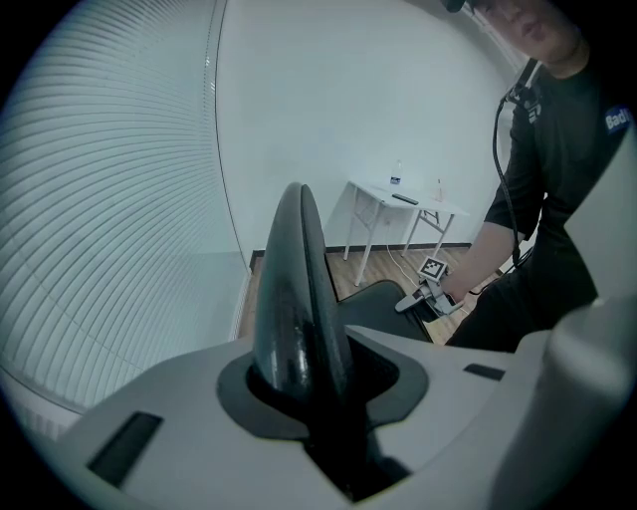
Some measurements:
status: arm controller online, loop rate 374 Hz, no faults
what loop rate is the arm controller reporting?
374 Hz
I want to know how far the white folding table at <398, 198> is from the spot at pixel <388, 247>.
0.978 meters
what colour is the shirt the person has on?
The shirt is black.
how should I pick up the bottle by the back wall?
Grip it gently around the body and keep it upright so it doesn't tip or get crushed.
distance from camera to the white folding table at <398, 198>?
0.849 meters
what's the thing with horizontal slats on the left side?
It looks like a set of window blinds.
